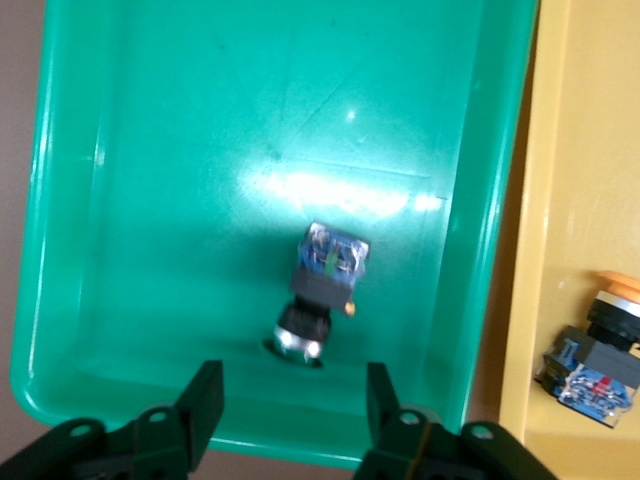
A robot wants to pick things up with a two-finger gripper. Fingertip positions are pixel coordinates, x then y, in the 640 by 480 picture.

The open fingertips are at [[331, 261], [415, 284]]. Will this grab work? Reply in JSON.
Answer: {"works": false, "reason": "finger_hits_object"}

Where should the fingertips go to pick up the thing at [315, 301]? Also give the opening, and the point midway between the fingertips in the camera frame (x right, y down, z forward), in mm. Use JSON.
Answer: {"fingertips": [[272, 276], [369, 305]], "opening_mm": 58, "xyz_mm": [-1, 28, 222]}

